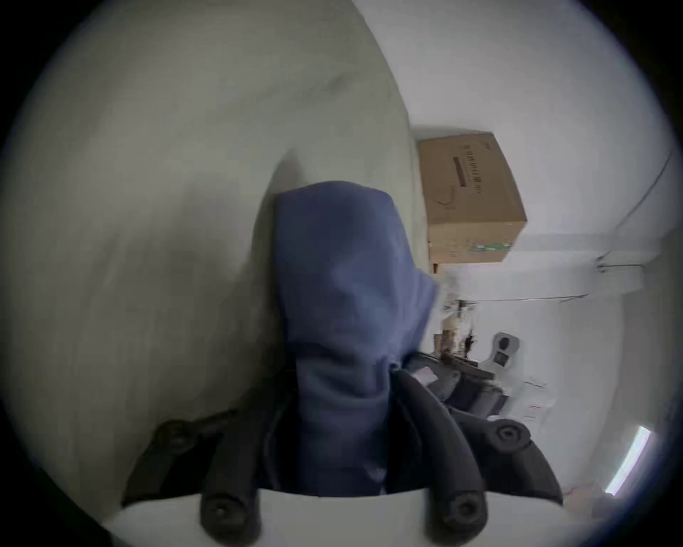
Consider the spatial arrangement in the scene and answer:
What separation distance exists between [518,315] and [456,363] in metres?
2.906

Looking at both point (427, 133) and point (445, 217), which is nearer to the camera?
point (445, 217)

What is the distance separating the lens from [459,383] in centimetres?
15.1

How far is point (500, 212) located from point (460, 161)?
35.4 cm

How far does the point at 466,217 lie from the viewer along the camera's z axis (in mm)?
755

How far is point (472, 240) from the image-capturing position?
866mm

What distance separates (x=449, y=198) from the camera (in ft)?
2.671

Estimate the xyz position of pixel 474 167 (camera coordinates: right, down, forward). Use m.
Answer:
(0.664, -0.533, 0.780)

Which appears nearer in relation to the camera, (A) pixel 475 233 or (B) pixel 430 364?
(B) pixel 430 364

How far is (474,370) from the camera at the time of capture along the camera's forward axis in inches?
5.97

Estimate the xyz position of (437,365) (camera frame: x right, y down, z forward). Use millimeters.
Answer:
(89, 85, 163)

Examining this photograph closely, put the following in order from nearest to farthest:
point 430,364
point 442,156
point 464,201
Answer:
point 430,364, point 464,201, point 442,156

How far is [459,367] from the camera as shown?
0.510 feet

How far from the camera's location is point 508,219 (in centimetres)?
65.2

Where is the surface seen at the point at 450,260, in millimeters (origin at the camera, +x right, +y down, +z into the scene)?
(675, -89, 1148)

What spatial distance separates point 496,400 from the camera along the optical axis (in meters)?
0.128

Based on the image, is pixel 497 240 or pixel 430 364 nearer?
pixel 430 364

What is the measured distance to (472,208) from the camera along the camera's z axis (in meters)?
0.748

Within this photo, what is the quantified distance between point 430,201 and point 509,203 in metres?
0.383

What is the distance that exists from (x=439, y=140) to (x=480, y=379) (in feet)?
4.107

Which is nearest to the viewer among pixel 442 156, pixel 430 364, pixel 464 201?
pixel 430 364

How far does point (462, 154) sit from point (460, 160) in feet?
0.183

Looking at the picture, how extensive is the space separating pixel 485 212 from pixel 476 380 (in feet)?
2.764
